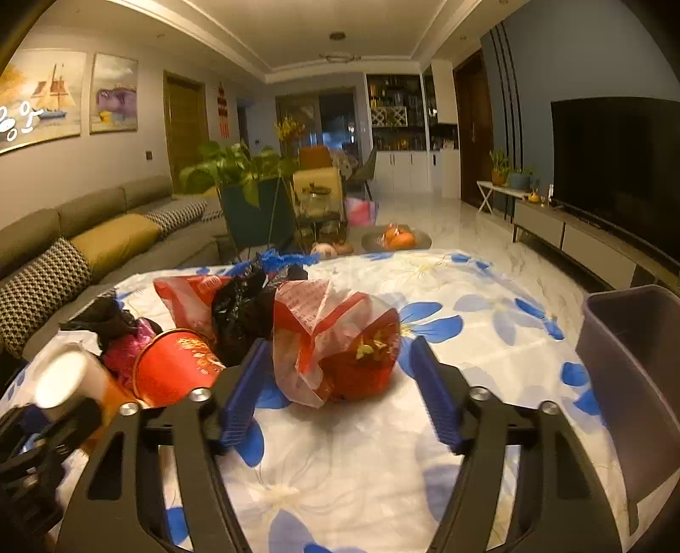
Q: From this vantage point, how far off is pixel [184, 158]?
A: 250.9 cm
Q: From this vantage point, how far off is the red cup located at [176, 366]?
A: 15.0 cm
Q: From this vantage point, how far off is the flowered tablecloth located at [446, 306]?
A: 23.8 cm
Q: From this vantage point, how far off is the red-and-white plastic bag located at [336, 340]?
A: 15.1 cm
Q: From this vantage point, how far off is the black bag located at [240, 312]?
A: 19.5 cm
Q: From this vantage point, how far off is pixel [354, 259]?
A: 42.8 cm
